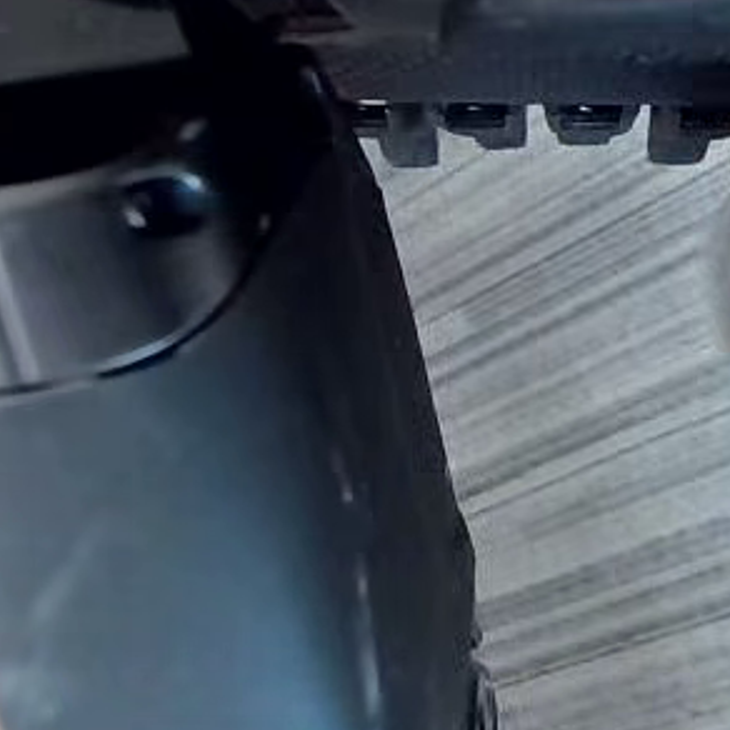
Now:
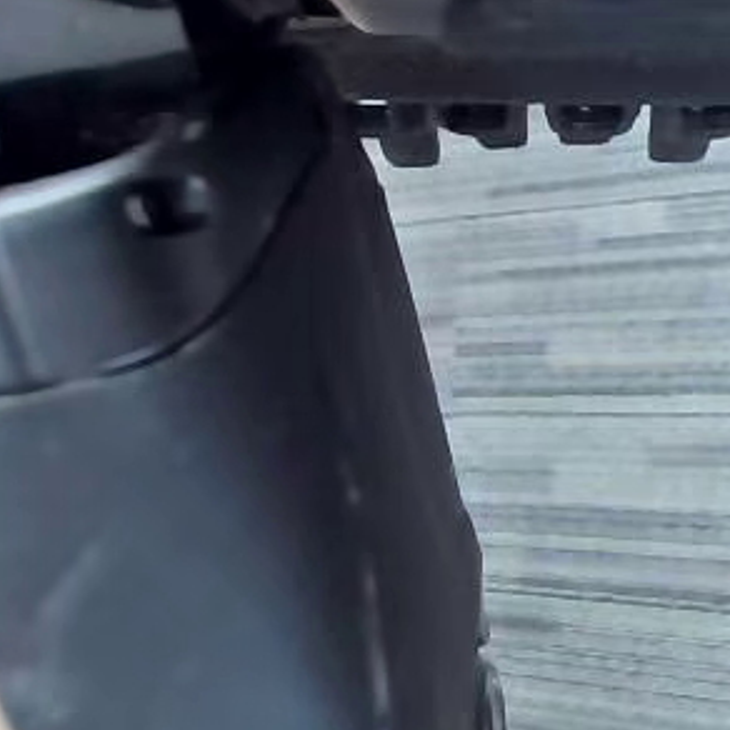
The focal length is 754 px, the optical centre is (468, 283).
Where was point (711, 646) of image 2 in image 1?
[642, 656]
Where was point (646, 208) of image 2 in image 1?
[454, 303]
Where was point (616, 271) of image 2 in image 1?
[452, 365]
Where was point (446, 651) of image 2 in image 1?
on the gripper
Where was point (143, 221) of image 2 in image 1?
on the gripper
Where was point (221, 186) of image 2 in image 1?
on the gripper
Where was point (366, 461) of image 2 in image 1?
on the gripper
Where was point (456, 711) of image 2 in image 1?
on the gripper
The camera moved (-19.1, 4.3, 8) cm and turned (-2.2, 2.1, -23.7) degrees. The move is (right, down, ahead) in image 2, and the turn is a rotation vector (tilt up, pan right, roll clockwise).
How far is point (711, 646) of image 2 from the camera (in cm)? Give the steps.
Same point in image 1: (642, 656)
Lens distortion: small
With the camera's turn undone = (642, 656) rotated by (2.2, -2.1, 23.7) degrees = (456, 652)
Parallax in x = 456 - 711 = -255 px
Pixels from centre = 456 - 468 = -12 px
Depth = (focal length * move right - pixels from centre * move ahead) / parallax = (754 * (-19.1) - (-12) * 8) / (-255) = (-14401.4 - (-96)) / (-255) = -14305.4 / (-255) = 56.1 cm
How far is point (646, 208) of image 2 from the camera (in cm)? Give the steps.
Same point in image 1: (454, 303)
Lens distortion: small
With the camera's turn undone = (454, 303) rotated by (2.2, -2.1, 23.7) degrees = (426, 262)
Parallax in x = 426 - 646 = -220 px
Pixels from centre = 426 - 468 = -42 px
Depth = (focal length * move right - pixels from centre * move ahead) / parallax = (754 * (-19.1) - (-42) * 8) / (-220) = (-14401.4 - (-336)) / (-220) = -14065.4 / (-220) = 63.9 cm
